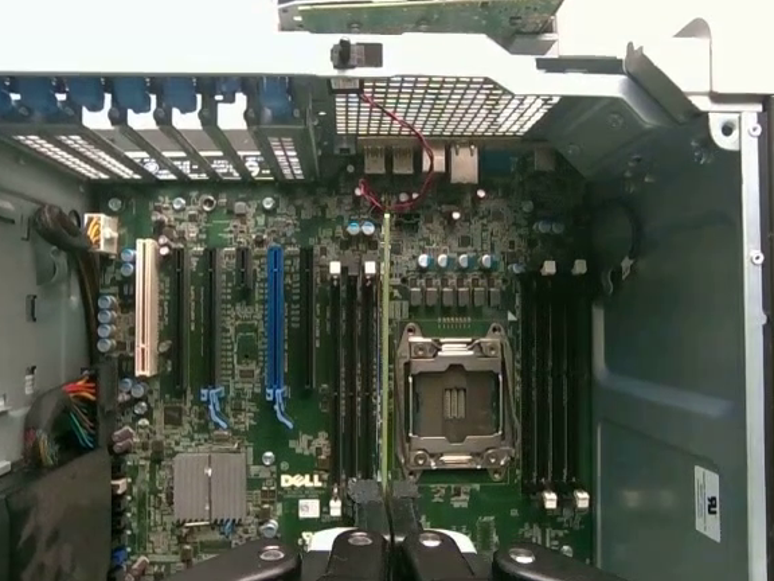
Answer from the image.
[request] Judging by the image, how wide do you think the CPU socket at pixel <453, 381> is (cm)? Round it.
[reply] Something like 7 centimetres.
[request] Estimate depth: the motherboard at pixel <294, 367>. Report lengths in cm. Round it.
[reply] About 35 centimetres.
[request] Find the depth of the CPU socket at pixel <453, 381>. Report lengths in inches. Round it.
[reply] 14 inches or so.
